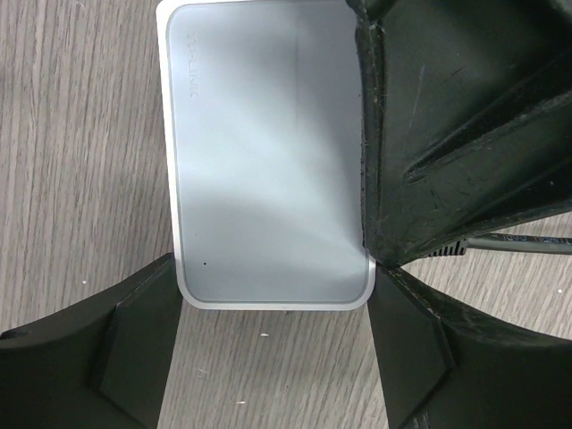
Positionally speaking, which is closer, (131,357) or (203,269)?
(131,357)

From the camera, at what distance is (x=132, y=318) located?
9.7 cm

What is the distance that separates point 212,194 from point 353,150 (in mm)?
48

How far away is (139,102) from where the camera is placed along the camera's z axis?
0.474 ft

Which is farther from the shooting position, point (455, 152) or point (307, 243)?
point (307, 243)

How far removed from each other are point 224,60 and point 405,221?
7.3cm

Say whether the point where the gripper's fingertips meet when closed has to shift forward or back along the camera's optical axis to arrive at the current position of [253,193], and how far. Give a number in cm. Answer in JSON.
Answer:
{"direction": "back", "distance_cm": 2.2}

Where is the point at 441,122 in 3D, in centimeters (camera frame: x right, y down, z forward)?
(3.6, -2.2, 9.1)

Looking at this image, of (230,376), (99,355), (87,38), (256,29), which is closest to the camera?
(99,355)

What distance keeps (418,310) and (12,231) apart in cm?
15.7

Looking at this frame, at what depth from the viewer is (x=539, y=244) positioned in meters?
0.155

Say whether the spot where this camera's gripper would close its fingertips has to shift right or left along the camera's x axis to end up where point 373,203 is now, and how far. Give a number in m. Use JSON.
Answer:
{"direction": "right", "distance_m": 0.031}

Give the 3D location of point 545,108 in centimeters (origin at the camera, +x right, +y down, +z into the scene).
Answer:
(5.3, -2.2, 7.9)

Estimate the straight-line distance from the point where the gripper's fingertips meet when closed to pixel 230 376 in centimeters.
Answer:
5.9

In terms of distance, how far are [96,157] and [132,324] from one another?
0.262ft

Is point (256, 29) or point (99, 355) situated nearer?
point (99, 355)

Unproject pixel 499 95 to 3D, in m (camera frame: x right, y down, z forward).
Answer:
(0.046, -0.026, 0.084)

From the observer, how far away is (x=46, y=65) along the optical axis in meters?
0.141

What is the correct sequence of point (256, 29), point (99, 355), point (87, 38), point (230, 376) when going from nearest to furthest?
point (99, 355), point (256, 29), point (87, 38), point (230, 376)

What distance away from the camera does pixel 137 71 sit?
0.142 m

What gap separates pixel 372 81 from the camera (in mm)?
86

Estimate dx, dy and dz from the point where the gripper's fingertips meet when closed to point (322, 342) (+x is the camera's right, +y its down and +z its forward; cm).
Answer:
(2.1, 3.6, 1.6)

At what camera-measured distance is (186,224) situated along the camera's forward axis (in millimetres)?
130

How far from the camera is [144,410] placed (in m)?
0.105

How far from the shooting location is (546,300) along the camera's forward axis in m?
0.162

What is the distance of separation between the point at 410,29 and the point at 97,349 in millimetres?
92

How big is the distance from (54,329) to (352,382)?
130 millimetres
